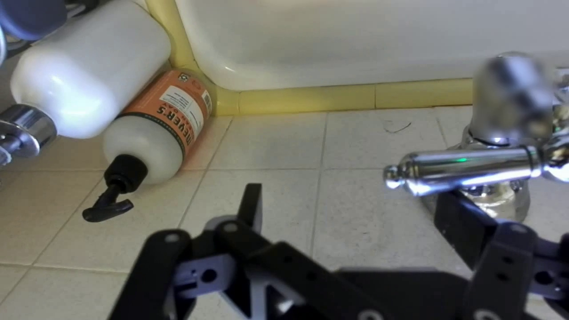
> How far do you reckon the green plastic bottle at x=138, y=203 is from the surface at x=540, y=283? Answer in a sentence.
I don't see a green plastic bottle.
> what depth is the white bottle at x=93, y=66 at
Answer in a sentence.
In this image, the depth of the white bottle at x=93, y=66 is roughly 240 millimeters.
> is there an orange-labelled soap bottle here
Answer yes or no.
yes
